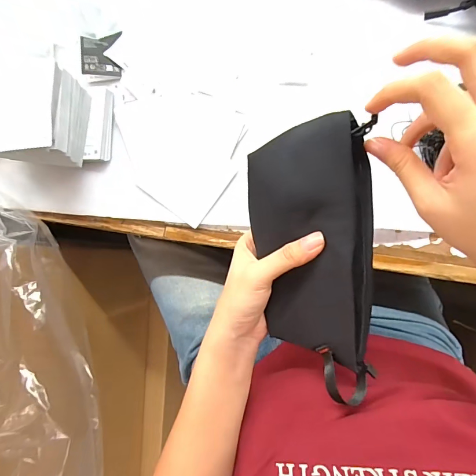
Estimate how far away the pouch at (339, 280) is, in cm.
26.2
